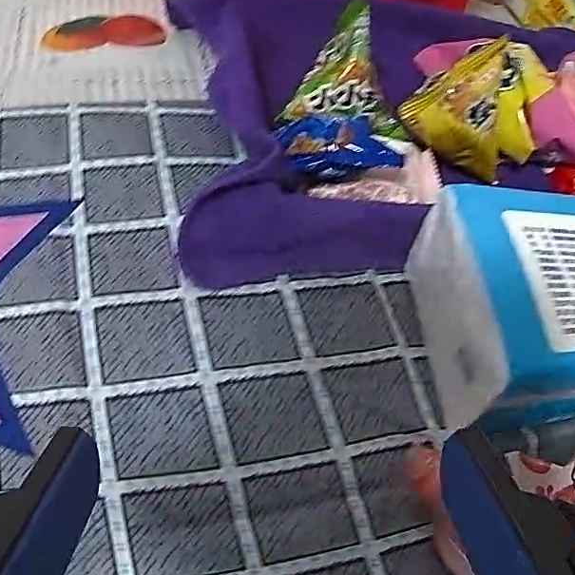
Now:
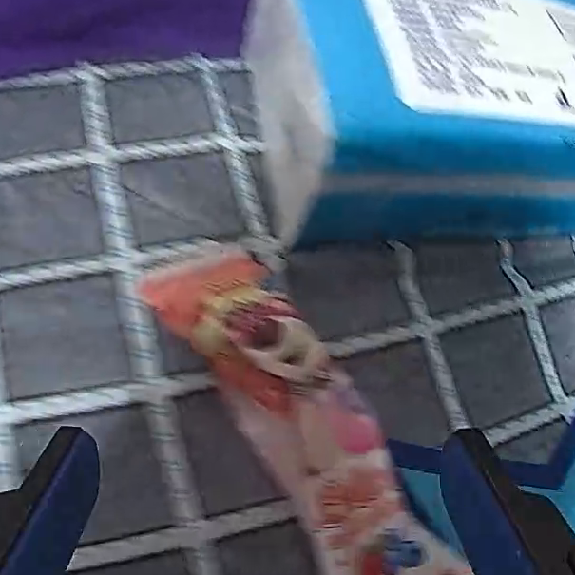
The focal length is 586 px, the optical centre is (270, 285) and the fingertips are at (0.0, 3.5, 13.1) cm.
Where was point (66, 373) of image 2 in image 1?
[307, 542]
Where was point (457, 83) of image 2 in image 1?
out of view
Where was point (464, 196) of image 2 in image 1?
out of view
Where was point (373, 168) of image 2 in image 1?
[526, 392]
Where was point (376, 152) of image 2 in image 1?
[530, 383]
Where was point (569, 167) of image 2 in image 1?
out of view
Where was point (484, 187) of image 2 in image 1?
out of view
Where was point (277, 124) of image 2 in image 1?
[447, 344]
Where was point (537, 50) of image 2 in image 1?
out of view
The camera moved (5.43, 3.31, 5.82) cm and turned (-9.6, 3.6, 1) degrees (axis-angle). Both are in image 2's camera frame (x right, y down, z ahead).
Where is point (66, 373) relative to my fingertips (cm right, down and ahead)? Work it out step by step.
Same point in image 1: (307, 542)
Lens distortion: significant, but it mostly cancels in the depth
With the camera's turn undone = (307, 542) rotated by (9.6, -3.6, -1) degrees = (272, 431)
Shift in x = 272 - 66 = 206 px
Pixels from centre = 272 - 270 = 2 px
Depth = (focal length * move right - pixels from centre * move ahead) / shift = (586 * 5.43 - 2 * 5.82) / 206 = (3181.98 - 11.64) / 206 = 3170.34 / 206 = 15.4 cm
Right of the camera: about -5.7 cm
Down from the camera: about 2.4 cm
From the fingertips = (right, down, depth) - fingertips = (-5.7, 2.4, 15.4) - (0.0, 3.5, 13.1) = (-5.7, -1.1, 2.3) cm
Would the fingertips close on that exact spot? no
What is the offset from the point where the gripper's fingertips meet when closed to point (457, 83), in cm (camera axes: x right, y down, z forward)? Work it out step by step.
Same point in image 1: out of view, so can't triangulate
Depth: about 14.5 cm
Right of the camera: about 5.0 cm
Down from the camera: about -5.4 cm
From the fingertips = (right, down, depth) - fingertips = (5.0, -5.4, 14.5) - (0.0, 3.5, 13.1) = (5.0, -8.9, 1.4) cm
Would the fingertips close on that exact spot? no
